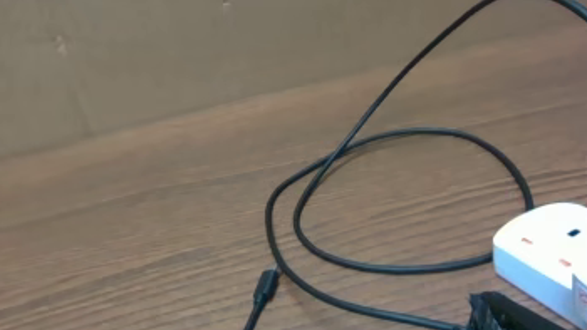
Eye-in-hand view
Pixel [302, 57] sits 0.63 meters from the camera.
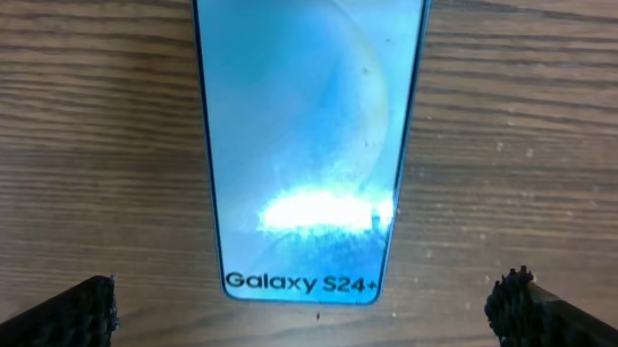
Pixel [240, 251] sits 0.16 meters from the camera.
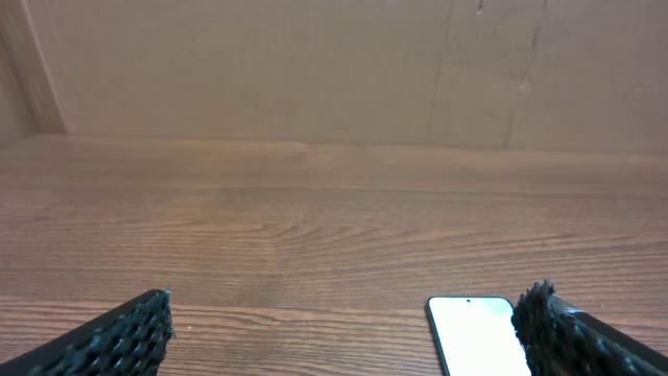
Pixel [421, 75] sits 0.57 meters from the camera.
